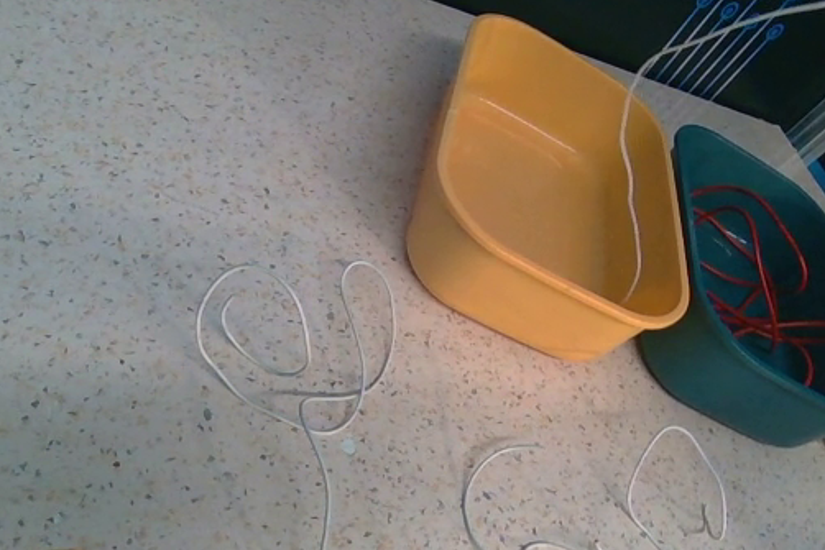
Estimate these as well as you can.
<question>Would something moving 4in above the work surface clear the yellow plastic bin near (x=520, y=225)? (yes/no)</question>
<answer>yes</answer>
